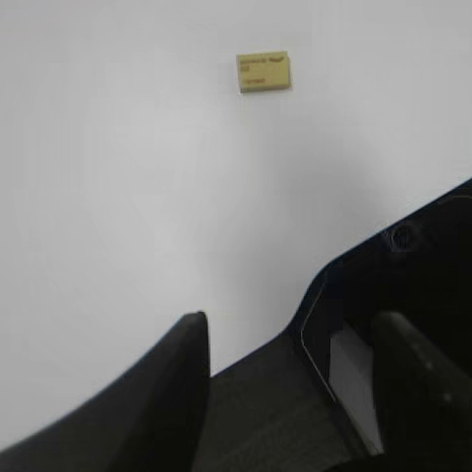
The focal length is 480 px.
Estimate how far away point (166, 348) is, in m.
0.10
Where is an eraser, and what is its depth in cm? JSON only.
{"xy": [263, 72], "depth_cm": 30.0}
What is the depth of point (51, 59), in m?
0.30
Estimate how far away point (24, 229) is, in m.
0.31
